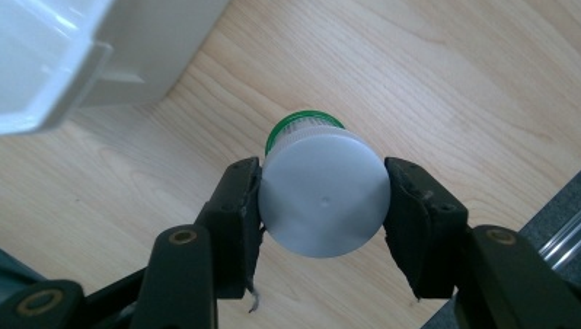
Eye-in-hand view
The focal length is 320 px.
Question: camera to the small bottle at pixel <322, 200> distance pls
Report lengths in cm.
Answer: 8.8

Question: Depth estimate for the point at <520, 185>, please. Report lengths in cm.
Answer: 24.2

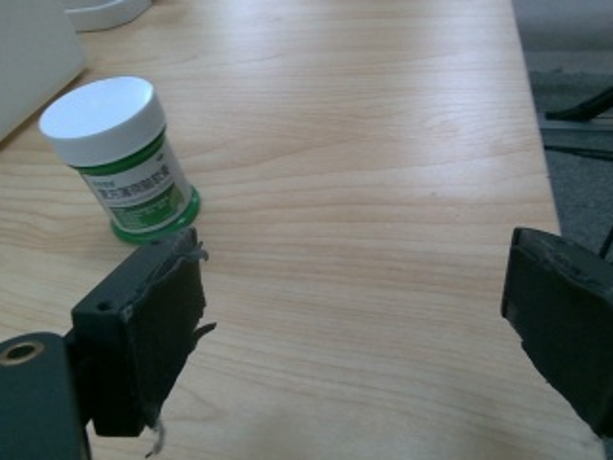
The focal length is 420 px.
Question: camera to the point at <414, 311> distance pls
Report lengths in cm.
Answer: 13.2

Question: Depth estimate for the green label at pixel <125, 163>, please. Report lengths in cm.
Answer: 14.5

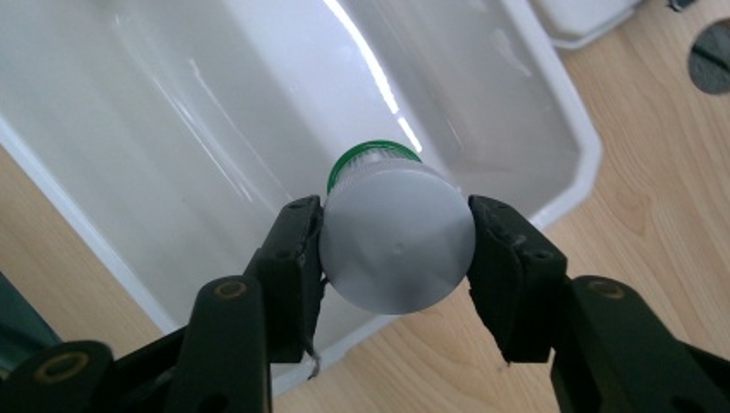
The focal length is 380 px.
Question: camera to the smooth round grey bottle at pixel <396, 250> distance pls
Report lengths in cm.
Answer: 8.8

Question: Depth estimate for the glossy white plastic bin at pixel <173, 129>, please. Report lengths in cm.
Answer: 25.4

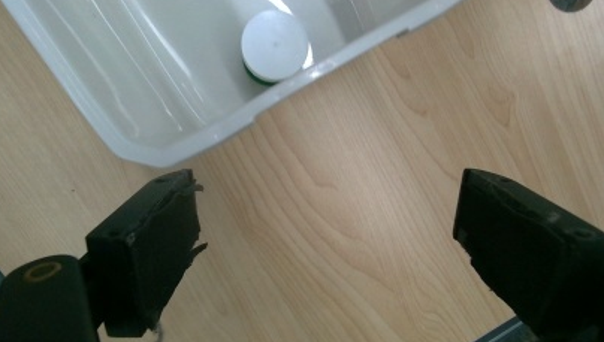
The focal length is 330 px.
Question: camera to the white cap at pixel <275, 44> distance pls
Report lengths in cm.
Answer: 19.0

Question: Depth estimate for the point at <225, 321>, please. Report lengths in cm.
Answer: 27.0

